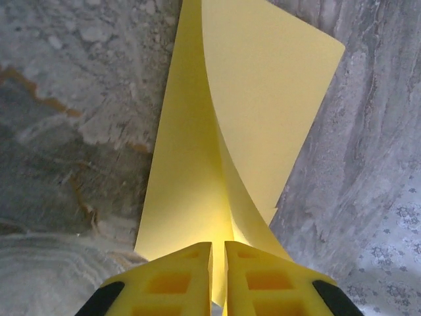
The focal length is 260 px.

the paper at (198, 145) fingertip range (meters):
0.04
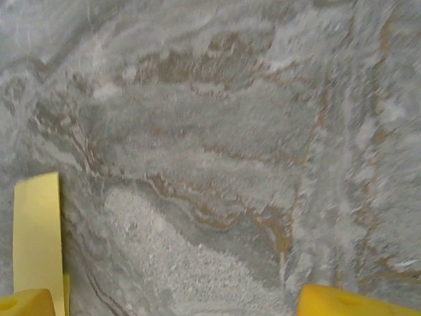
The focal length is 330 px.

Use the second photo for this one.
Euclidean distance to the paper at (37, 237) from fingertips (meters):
0.29
